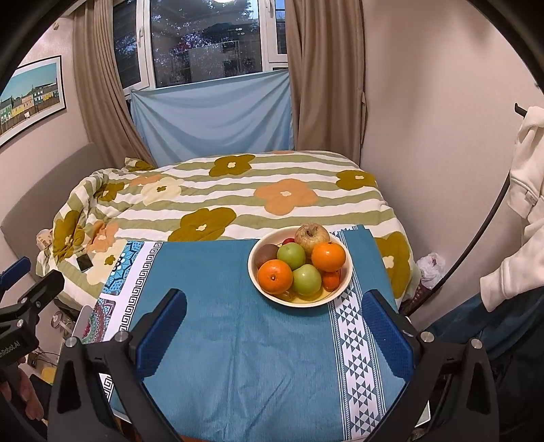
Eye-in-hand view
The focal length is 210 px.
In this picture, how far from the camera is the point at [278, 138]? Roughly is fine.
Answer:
1.55 metres.
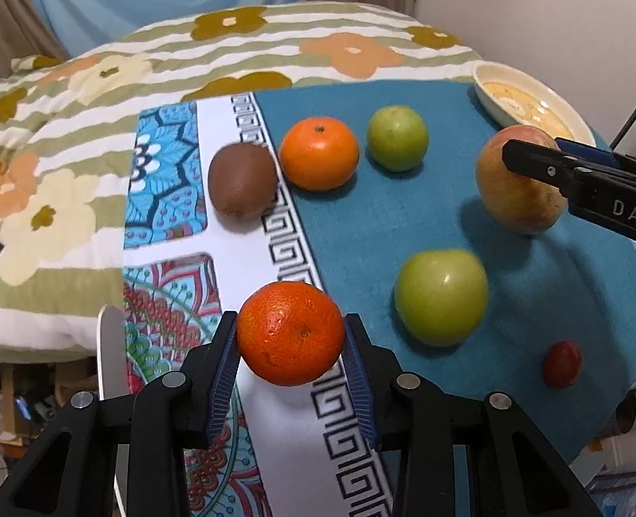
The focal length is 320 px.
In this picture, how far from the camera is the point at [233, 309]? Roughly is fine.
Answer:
0.18 metres.
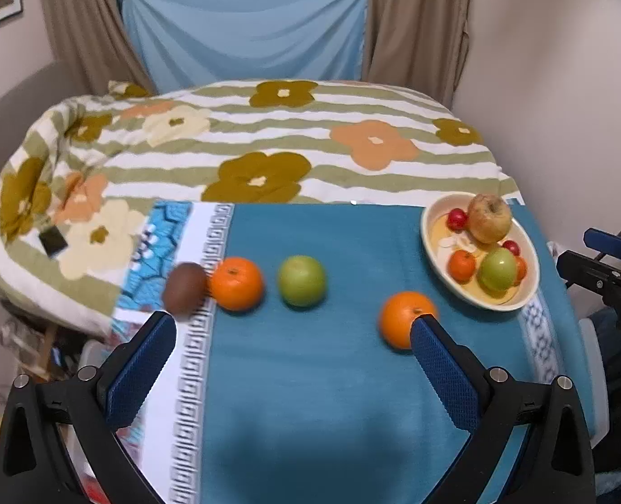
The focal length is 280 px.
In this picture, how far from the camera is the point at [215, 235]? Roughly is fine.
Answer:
0.35 metres.
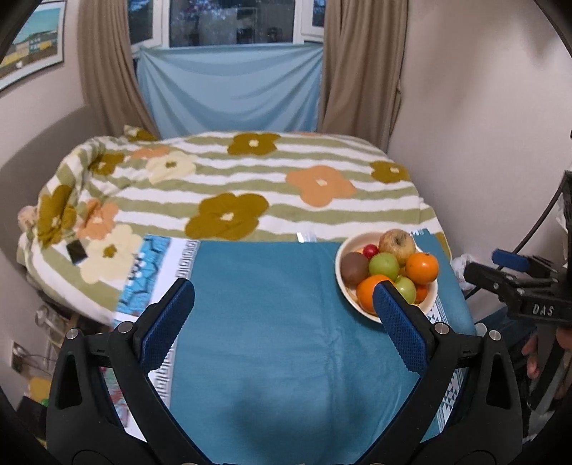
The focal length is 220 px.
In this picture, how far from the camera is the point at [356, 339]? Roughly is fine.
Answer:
0.28 metres.
